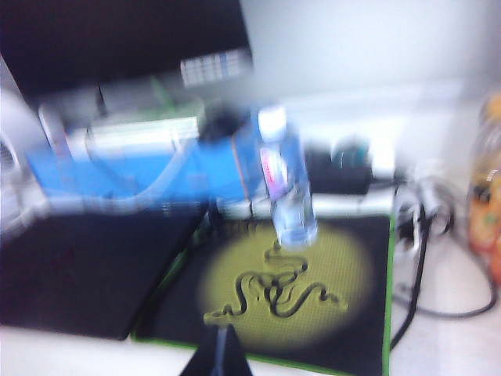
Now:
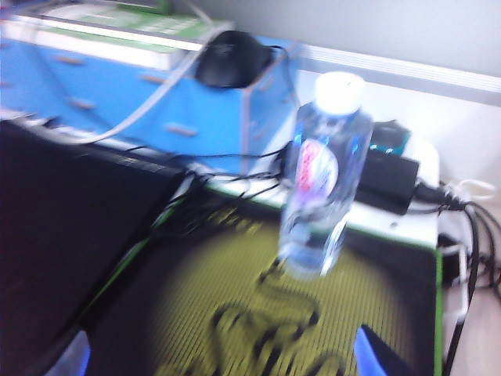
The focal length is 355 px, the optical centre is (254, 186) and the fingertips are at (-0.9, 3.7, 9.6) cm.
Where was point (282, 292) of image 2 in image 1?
[281, 258]
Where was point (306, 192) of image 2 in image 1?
[273, 185]
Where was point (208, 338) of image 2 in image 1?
[234, 293]
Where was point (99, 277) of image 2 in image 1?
[157, 275]
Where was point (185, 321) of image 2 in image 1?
[218, 287]
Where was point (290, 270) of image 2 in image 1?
[285, 246]
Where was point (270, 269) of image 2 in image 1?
[271, 248]
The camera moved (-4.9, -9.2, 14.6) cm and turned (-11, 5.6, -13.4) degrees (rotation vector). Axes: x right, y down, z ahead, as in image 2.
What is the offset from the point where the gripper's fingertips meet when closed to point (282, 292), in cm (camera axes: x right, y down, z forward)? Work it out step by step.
Same point in image 1: (281, 258)
Lens distortion: small
Without the rotation = (281, 258) rotated by (11, -5.6, 13.4) degrees = (237, 190)
Shift in y = 190 - 292 = -102 px
Pixels from centre = 190 - 186 = 4 px
Depth = (focal length * move down - pixels from centre * move ahead) / shift = (355 * (-9.2) - 4 * 14.6) / (-102) = (-3266 - 58.4) / (-102) = -3324.4 / (-102) = 32.6 cm
Right of the camera = (x - centre x) * depth / focal length = (282 - 254) * 32.6 / 355 = 2.6 cm
Down from the camera = (y - centre y) * depth / focal length = (292 - 186) * 32.6 / 355 = 9.7 cm
Offset = (right, down, depth) - fingertips = (2.6, 9.7, 32.6) - (-0.9, 3.7, 9.6) = (3.5, 6.0, 23.0) cm
If I closed now, would that point be between the fingertips? no
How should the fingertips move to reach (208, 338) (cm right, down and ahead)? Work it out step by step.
Same point in image 1: (234, 293)
Lens distortion: small
Without the rotation = (234, 293) rotated by (11, -5.6, 13.4) degrees = (184, 212)
Shift in y = 212 - 338 = -126 px
Pixels from centre = 212 - 186 = 26 px
Depth = (focal length * move down - pixels from centre * move ahead) / shift = (355 * (-9.2) - 26 * 14.6) / (-126) = (-3266 - 379.6) / (-126) = -3645.6 / (-126) = 28.9 cm
Right of the camera = (x - centre x) * depth / focal length = (208 - 254) * 28.9 / 355 = -3.7 cm
Down from the camera = (y - centre y) * depth / focal length = (338 - 186) * 28.9 / 355 = 12.4 cm
Offset = (right, down, depth) - fingertips = (-3.7, 12.4, 28.9) - (-0.9, 3.7, 9.6) = (-2.8, 8.7, 19.3) cm
If I closed now, would that point be between the fingertips? no
